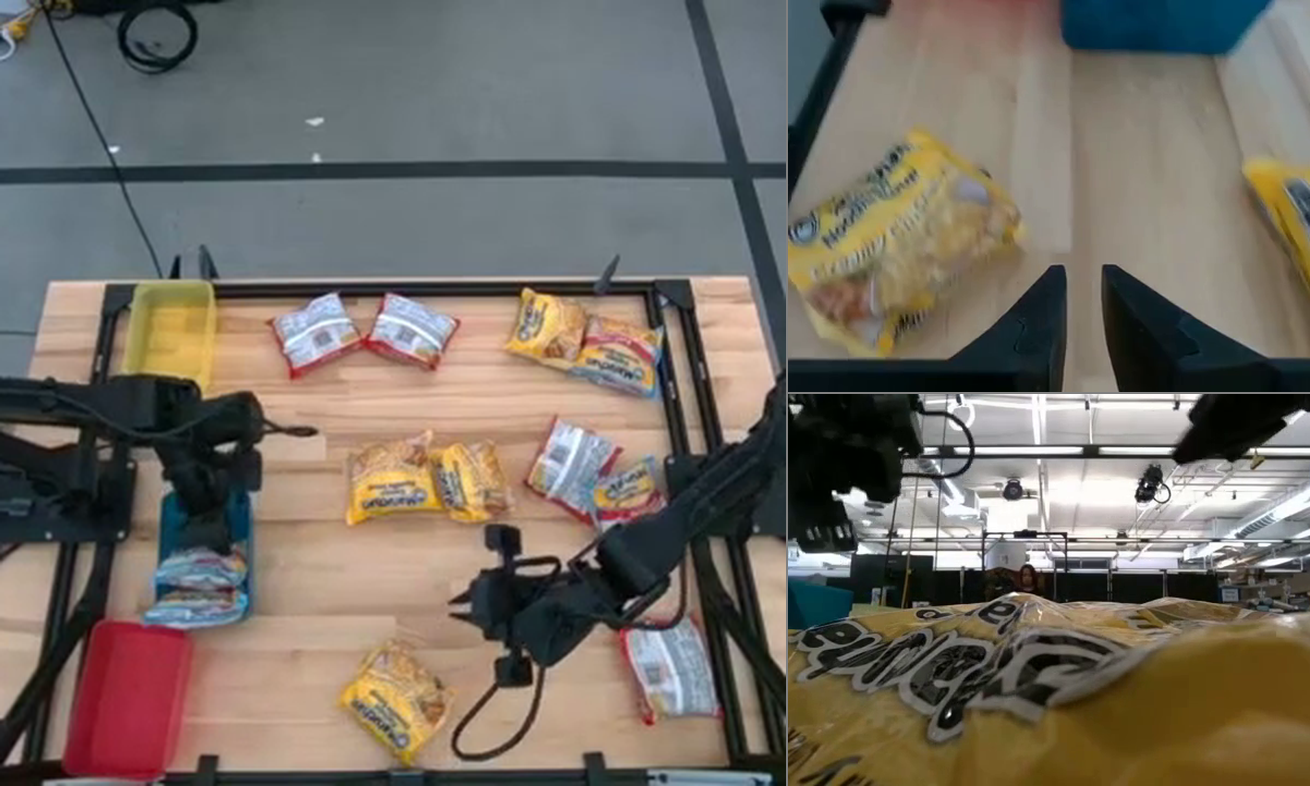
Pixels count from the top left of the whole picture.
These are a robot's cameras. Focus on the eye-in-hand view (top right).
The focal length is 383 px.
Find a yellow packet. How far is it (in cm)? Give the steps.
Pixel: (890, 239)
Opposite edges: (808, 310), (971, 163)
Span in the image = sqrt((971 - 808)^2 + (310 - 163)^2) = 219 px
Physical span ≈ 12.2 cm
Distance from the camera = focal length * physical span / span in the image = 383 * 12.2 / 219 = 21.3 cm
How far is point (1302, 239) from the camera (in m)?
0.25
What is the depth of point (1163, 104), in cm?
33.0
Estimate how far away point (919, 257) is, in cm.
20.7
